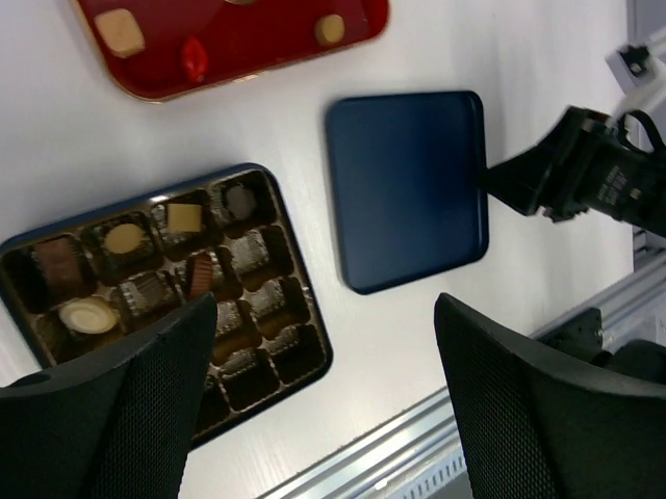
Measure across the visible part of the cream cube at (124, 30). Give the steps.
Real size ~ 2.6 cm
Edge pixels: (103, 41), (138, 24)
Size in the image = sqrt((138 - 103)**2 + (41 - 24)**2) = 39 px
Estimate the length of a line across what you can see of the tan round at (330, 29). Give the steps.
Real size ~ 2.6 cm
Edge pixels: (315, 34), (345, 25)
Size in the image = sqrt((345 - 315)**2 + (34 - 25)**2) = 31 px
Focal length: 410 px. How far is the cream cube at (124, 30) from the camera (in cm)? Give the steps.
Depth = focal length * real size / size in the image = 410 * 2.6 / 39 = 27.3 cm
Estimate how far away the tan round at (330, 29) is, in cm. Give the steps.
Depth = focal length * real size / size in the image = 410 * 2.6 / 31 = 34.4 cm
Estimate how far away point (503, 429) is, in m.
0.092
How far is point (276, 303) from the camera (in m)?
0.365
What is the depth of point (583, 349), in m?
0.520
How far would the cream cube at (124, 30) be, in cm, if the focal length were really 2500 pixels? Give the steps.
Depth = focal length * real size / size in the image = 2500 * 2.6 / 39 = 166.7 cm
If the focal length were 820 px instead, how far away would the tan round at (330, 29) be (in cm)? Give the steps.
Depth = focal length * real size / size in the image = 820 * 2.6 / 31 = 68.8 cm
